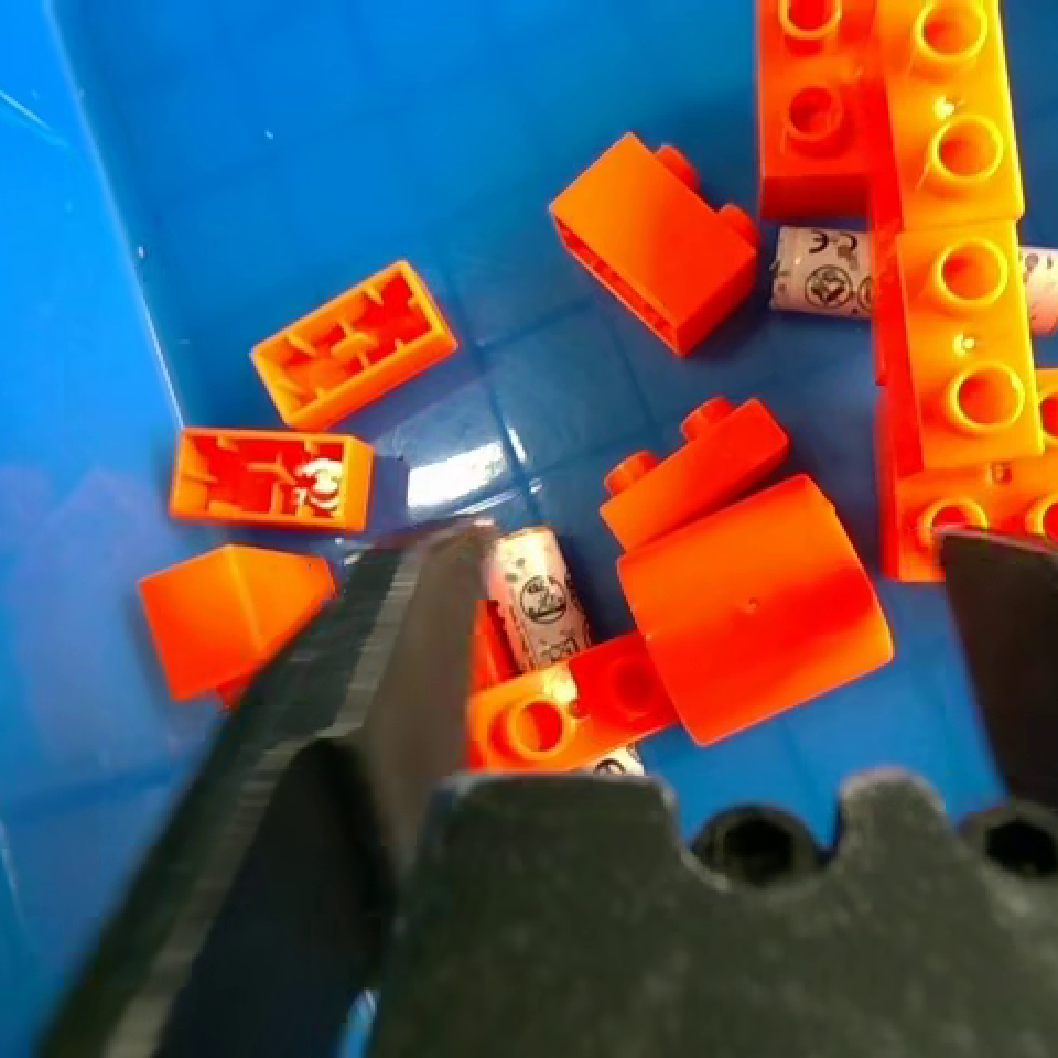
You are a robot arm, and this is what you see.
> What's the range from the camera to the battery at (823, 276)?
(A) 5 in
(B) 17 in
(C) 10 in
A
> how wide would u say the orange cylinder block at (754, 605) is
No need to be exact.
1 in
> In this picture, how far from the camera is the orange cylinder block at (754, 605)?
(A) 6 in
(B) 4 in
B
